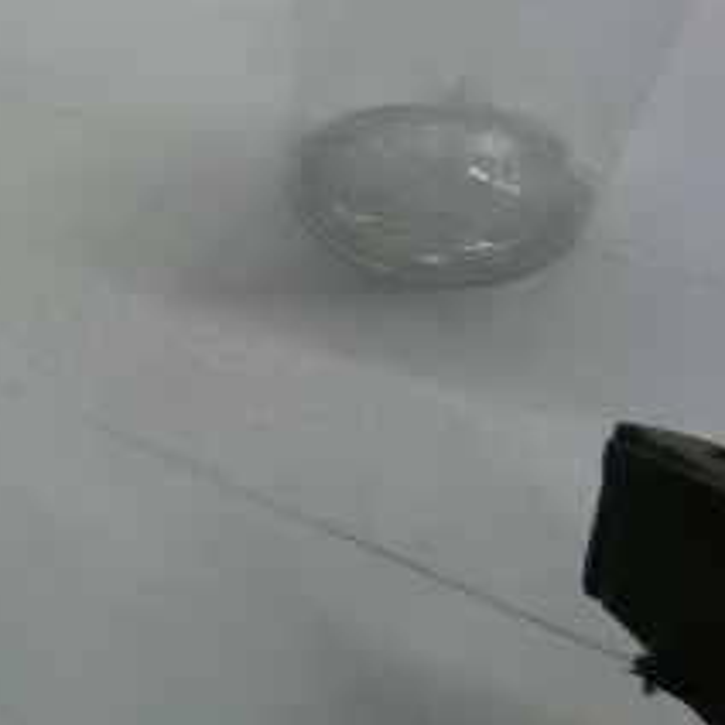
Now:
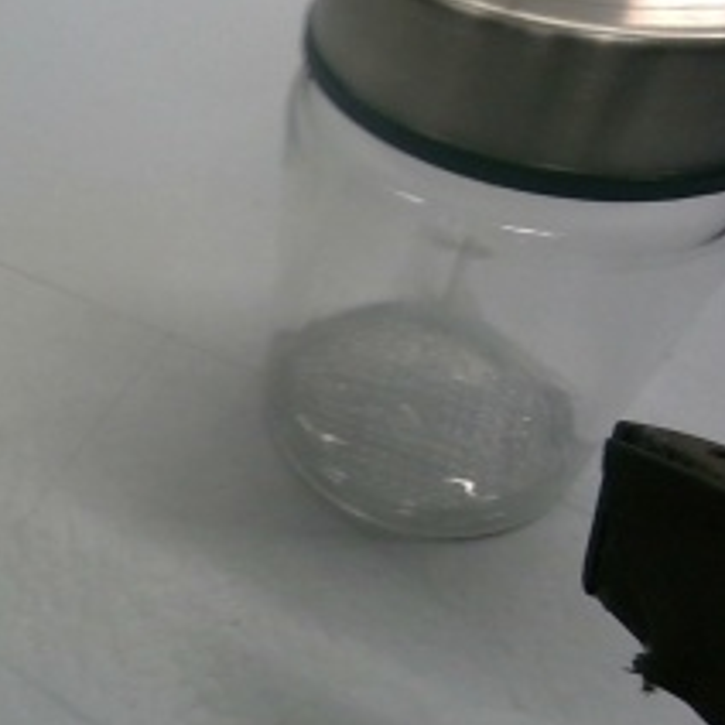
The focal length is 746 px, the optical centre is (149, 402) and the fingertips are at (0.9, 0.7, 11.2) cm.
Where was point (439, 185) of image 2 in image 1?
out of view
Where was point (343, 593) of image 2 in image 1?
[376, 335]
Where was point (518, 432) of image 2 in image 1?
[527, 191]
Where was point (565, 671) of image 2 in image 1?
[579, 375]
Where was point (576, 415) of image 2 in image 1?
[578, 166]
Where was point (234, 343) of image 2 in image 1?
[258, 147]
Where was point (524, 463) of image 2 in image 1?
[535, 215]
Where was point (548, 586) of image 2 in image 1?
[563, 315]
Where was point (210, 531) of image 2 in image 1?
[250, 298]
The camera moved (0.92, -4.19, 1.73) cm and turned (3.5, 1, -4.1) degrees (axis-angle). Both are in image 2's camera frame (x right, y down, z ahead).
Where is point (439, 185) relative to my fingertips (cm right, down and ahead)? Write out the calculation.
Match in image 1: out of view, so can't triangulate
Estimated depth ≈ 14.8 cm
Right of the camera = (x − centre x) × depth / focal length = (439 − 149) × 14.8 / 746 = 5.8 cm
Down from the camera = (y − centre y) × depth / focal length = (185 − 402) × 14.8 / 746 = -4.3 cm
From the fingertips = (right, down, depth) − fingertips = (5.8, -4.3, 14.8) − (0.9, 0.7, 11.2) = (4.9, -5.0, 3.6) cm
Would the fingertips close on that exact spot? no
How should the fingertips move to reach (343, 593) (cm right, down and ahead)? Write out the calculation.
Match in image 1: (376, 335)
Lens distortion: small
Without the rotation = (376, 335) rotated by (-3.5, -1, 4.1) degrees = (364, 397)
Shift in y = 397 − 593 = -196 px
Pixels from centre = 397 − 402 = -5 px
Depth = (focal length × move down − pixels from centre × move ahead) / shift = (746 × (-4.19) − (-5) × 1.73) / (-196) = (-3125.74 − (-8.65)) / (-196) = -3117.09 / (-196) = 15.9 cm
Right of the camera = (x − centre x) × depth / focal length = (343 − 149) × 15.9 / 746 = 4.1 cm
Down from the camera = (y − centre y) × depth / focal length = (593 − 402) × 15.9 / 746 = 4.1 cm
From the fingertips = (right, down, depth) − fingertips = (4.1, 4.1, 15.9) − (0.9, 0.7, 11.2) = (3.2, 3.4, 4.7) cm
Would the fingertips close on that exact spot? no
